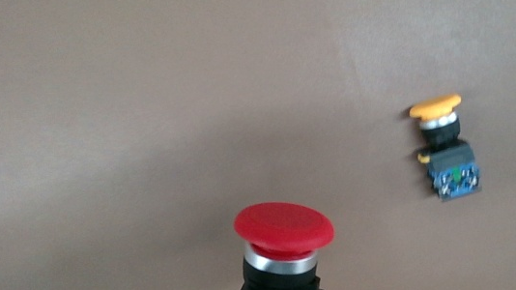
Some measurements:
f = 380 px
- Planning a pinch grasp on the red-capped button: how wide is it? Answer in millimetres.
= 37
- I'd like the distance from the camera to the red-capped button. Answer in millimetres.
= 139
